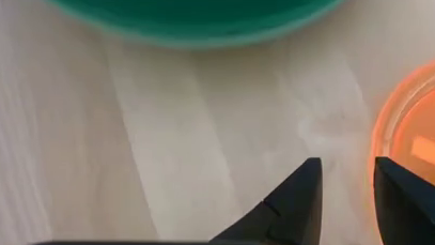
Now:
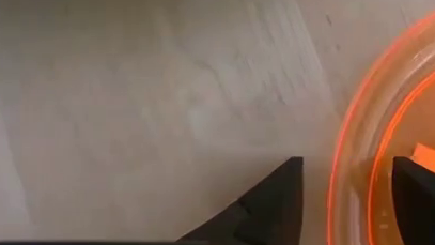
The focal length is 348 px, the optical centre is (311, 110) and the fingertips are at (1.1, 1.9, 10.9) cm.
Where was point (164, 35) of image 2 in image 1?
[282, 86]
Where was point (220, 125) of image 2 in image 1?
[313, 130]
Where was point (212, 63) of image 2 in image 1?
[306, 98]
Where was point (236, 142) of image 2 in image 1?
[322, 138]
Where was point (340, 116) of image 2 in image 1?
[373, 123]
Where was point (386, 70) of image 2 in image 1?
[397, 96]
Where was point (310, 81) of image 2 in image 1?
[357, 104]
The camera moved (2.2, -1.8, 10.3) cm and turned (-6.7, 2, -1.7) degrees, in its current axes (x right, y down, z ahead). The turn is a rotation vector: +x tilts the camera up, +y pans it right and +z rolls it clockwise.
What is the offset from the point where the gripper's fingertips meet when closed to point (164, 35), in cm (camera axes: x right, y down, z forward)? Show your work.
Same point in image 1: (282, 86)
Lens distortion: small
Without the rotation = (282, 86) rotated by (6.7, -2, 1.7) degrees = (271, 43)
Shift in x = 271 - 164 = 107 px
Pixels from centre = 271 - 311 = -40 px
Depth = (focal length · move right - pixels from centre · move ahead) / shift = (348 · 2.2 - (-40) · 10.3) / 107 = (765.6 - (-412)) / 107 = 1177.6 / 107 = 11.0 cm
Right of the camera = (x - centre x) · depth / focal length = (164 - 311) · 11.0 / 348 = -4.6 cm
Down from the camera = (y - centre y) · depth / focal length = (35 - 110) · 11.0 / 348 = -2.4 cm
From the fingertips = (right, down, depth) - fingertips = (-4.6, -2.4, 11.0) - (1.1, 1.9, 10.9) = (-5.7, -4.3, 0.1) cm
Between the fingers? no
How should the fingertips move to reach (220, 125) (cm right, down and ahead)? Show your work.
Same point in image 1: (313, 130)
Lens distortion: small
Without the rotation = (313, 130) rotated by (6.7, -2, 1.7) degrees = (301, 89)
Shift in x = 301 - 220 = 81 px
Pixels from centre = 301 - 311 = -10 px
Depth = (focal length · move right - pixels from centre · move ahead) / shift = (348 · 2.2 - (-10) · 10.3) / 81 = (765.6 - (-103)) / 81 = 868.6 / 81 = 10.7 cm
Right of the camera = (x - centre x) · depth / focal length = (220 - 311) · 10.7 / 348 = -2.8 cm
Down from the camera = (y - centre y) · depth / focal length = (125 - 110) · 10.7 / 348 = 0.5 cm
From the fingertips = (right, down, depth) - fingertips = (-2.8, 0.5, 10.7) - (1.1, 1.9, 10.9) = (-3.9, -1.4, -0.2) cm
Between the fingers? maybe
